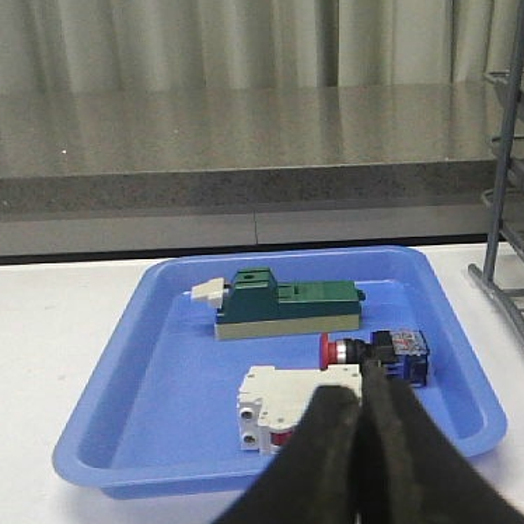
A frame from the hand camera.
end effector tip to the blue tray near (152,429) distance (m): 0.365
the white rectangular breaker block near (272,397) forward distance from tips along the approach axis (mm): 267
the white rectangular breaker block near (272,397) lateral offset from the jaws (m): left: 0.048
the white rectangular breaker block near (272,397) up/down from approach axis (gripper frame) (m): down: 0.145
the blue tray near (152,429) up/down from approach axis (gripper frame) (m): down: 0.181
